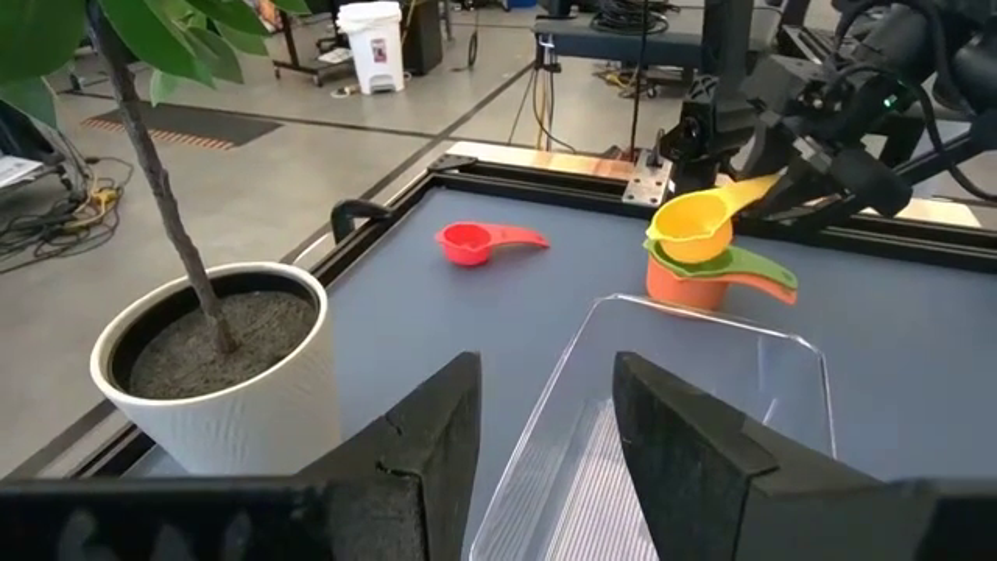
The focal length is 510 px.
the green cup at pixel [748, 264] left or right of hand: Right
jaw tips to the green cup at pixel [748, 264] forward along the tool axis: 36.4 cm
